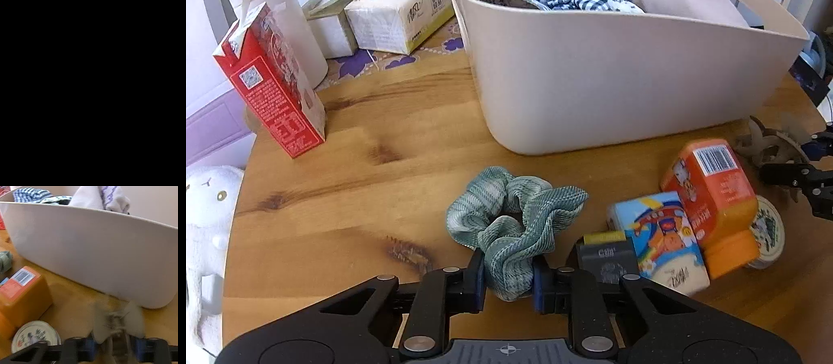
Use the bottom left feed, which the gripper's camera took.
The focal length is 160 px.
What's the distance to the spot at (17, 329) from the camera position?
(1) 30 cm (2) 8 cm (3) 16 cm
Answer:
3
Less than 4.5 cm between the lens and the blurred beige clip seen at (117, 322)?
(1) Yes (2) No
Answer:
2
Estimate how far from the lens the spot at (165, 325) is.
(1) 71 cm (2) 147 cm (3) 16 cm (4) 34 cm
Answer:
3
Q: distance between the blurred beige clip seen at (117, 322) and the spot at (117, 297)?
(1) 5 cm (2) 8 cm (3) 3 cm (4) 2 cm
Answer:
2
